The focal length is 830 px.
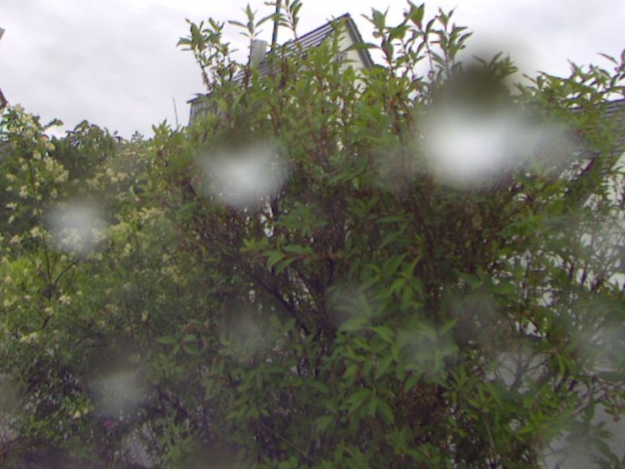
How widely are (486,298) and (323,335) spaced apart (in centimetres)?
58

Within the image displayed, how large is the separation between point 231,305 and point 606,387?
1.05 metres

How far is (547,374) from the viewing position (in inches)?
95.0

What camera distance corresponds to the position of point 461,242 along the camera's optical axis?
86.7 inches

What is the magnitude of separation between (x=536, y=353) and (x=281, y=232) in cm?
72

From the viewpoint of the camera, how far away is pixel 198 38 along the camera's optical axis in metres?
2.48

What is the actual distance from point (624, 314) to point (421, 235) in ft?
2.66

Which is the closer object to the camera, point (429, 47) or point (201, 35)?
point (429, 47)

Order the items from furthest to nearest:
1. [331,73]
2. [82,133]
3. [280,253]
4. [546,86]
[82,133]
[546,86]
[331,73]
[280,253]

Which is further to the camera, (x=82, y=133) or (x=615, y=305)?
(x=82, y=133)

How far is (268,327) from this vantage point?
271 cm

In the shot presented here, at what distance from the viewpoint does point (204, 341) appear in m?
2.74

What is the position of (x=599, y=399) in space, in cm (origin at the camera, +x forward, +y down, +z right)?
(249, 44, 77)

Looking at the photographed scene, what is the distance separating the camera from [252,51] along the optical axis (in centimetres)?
256

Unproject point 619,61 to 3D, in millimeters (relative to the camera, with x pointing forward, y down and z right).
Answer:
(2854, -522, 937)

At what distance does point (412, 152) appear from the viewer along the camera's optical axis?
6.73ft

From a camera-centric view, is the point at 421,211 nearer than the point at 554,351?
Yes

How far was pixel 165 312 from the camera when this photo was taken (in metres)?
2.86

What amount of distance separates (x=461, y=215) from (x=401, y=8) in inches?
20.3

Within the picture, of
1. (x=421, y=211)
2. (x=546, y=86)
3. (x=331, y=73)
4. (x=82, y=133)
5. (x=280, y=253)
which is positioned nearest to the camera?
(x=421, y=211)

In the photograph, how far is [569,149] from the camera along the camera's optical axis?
7.32 ft

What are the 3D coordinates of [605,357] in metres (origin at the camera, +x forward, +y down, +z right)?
(2.37, 0.31, 0.75)

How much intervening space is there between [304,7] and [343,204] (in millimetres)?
557
